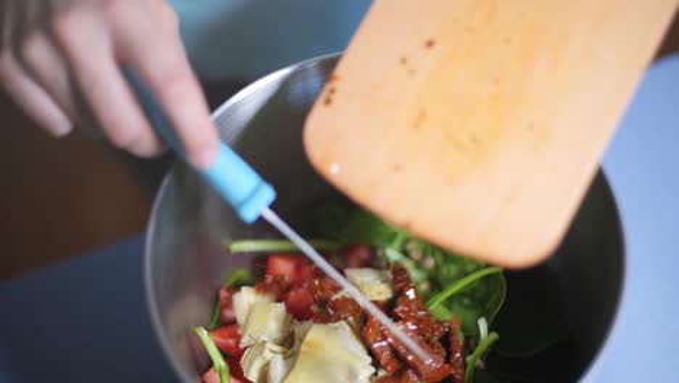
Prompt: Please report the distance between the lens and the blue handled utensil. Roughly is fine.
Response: 413 mm

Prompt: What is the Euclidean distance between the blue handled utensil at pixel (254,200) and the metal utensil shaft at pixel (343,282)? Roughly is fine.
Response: 64 mm

